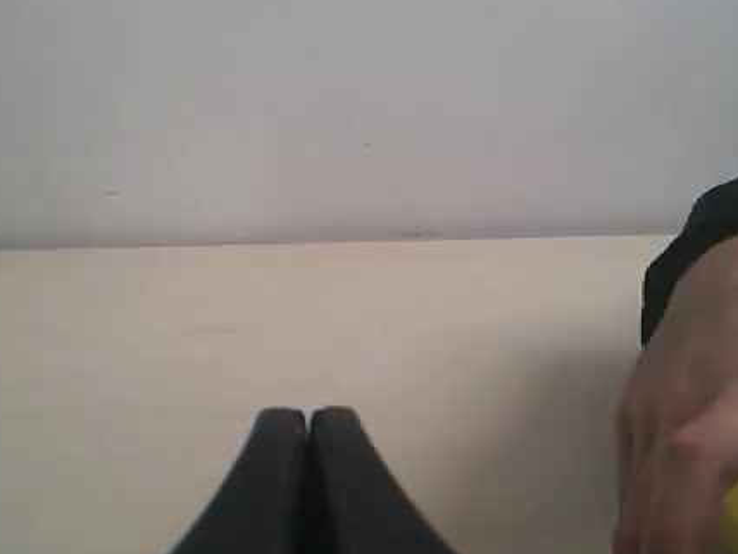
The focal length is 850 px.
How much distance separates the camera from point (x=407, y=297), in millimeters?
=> 626 millimeters.
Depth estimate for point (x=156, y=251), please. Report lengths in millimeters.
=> 680 millimeters.
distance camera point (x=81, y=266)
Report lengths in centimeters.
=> 65.0 centimeters.
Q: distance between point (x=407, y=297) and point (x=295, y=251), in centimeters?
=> 11.4 centimeters.
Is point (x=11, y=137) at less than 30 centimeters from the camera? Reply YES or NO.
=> NO.
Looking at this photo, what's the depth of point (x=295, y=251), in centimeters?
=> 69.0 centimeters.
